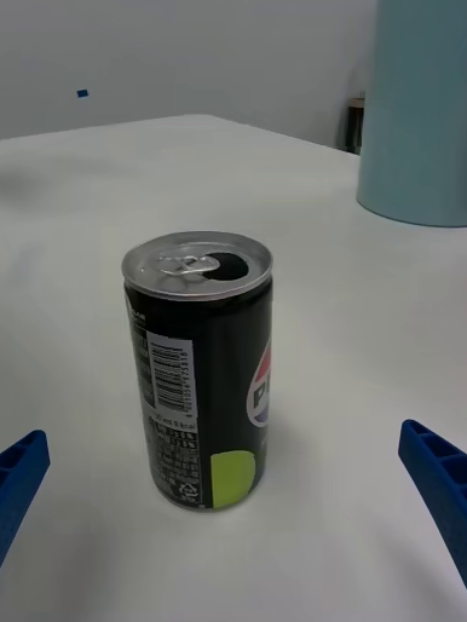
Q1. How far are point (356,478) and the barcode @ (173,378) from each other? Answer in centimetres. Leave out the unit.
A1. 10.4

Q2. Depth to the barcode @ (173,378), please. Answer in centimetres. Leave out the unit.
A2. 16.0

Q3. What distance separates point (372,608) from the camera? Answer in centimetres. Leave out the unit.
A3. 16.5

